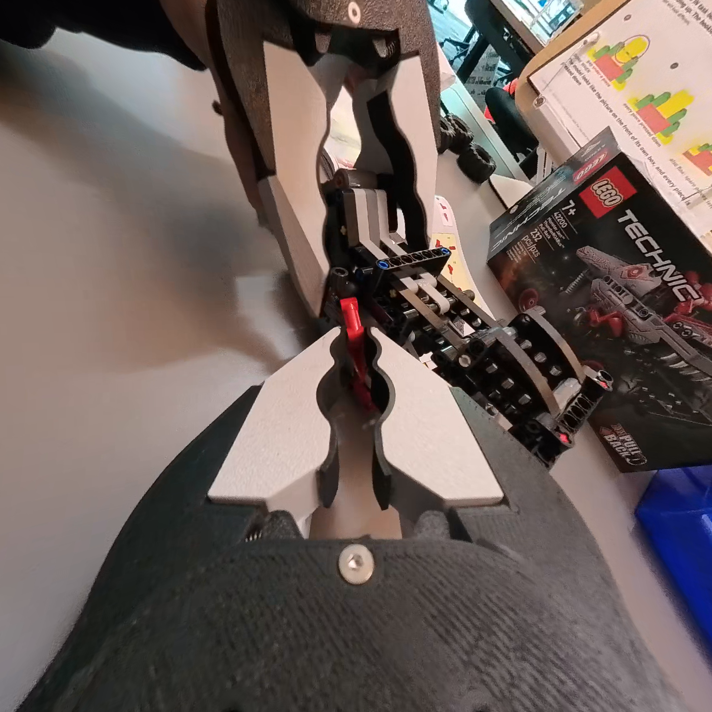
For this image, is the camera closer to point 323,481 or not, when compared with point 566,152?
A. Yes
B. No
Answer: A. Yes
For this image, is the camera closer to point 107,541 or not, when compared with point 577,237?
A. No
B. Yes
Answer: B. Yes
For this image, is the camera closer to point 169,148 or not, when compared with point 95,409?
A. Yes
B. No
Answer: B. No
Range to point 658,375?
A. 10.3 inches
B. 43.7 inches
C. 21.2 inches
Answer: A. 10.3 inches
